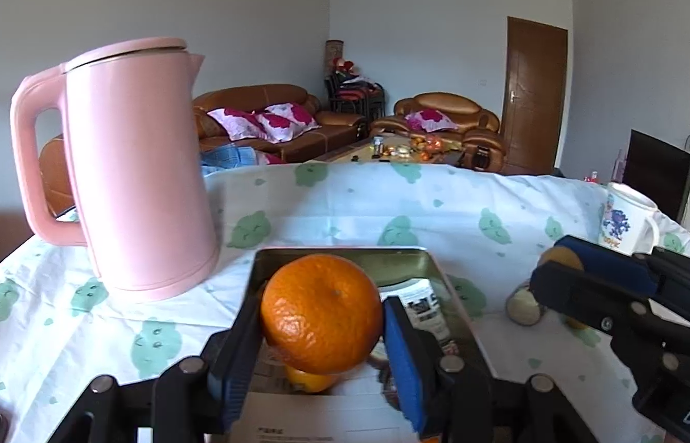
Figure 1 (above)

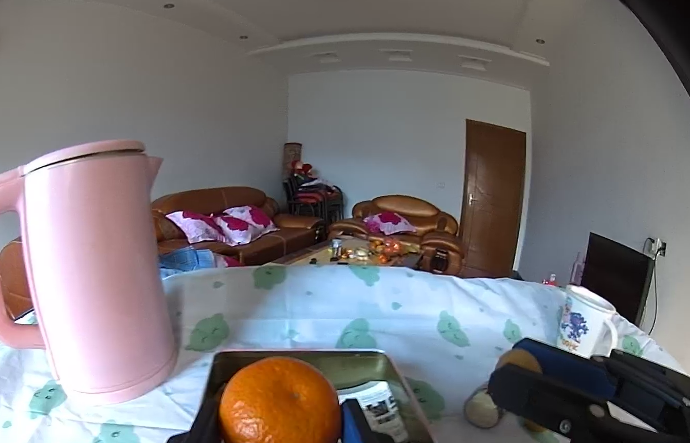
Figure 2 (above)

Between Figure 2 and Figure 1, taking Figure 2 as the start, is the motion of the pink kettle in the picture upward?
yes
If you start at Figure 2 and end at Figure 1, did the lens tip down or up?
down
